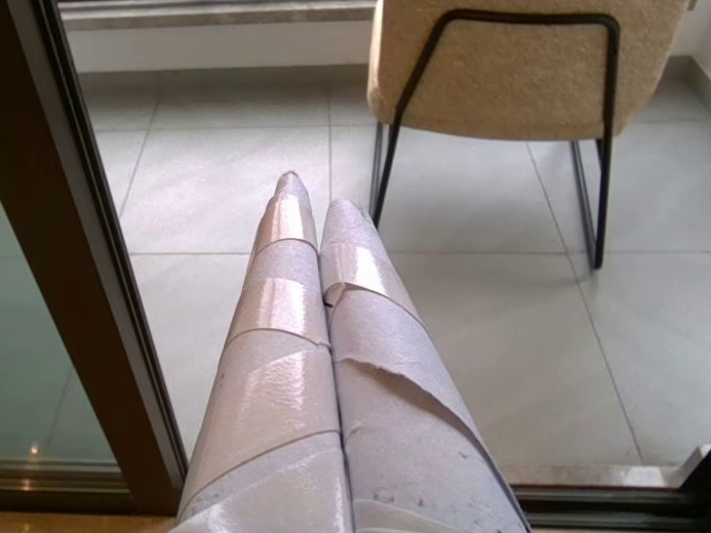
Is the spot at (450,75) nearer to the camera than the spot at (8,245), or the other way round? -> The spot at (8,245).
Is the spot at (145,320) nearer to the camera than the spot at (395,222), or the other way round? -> The spot at (145,320).
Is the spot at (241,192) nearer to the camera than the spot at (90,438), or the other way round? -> The spot at (90,438).
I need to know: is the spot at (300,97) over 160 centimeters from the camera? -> Yes.
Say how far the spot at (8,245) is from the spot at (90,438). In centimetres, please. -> 44 centimeters.
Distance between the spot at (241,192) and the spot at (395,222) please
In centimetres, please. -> 45 centimeters.
